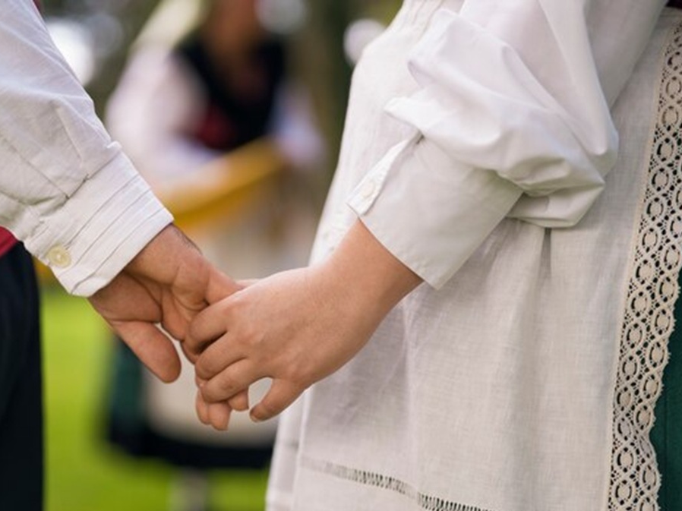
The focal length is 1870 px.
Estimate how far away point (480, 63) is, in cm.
119.7
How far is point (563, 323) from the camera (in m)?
1.211
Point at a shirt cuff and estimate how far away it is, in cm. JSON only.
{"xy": [430, 207], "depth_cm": 121.9}
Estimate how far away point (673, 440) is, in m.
1.211
